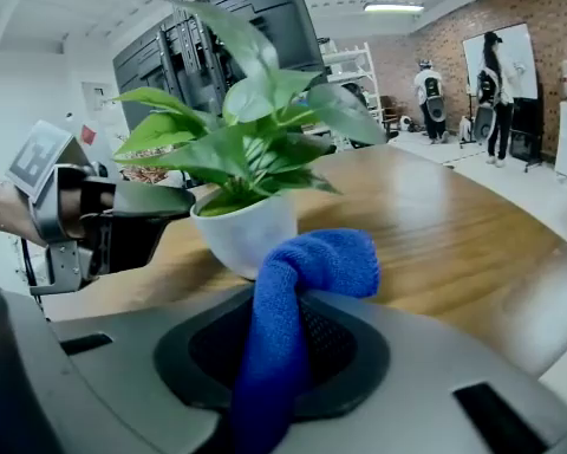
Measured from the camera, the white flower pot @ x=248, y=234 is 0.144m away.
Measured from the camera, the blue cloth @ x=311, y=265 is 0.107m away.
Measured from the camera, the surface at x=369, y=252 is 0.114m away.
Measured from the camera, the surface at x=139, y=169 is 0.452m away.
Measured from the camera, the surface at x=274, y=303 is 0.093m away.
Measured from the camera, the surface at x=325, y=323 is 0.077m away.
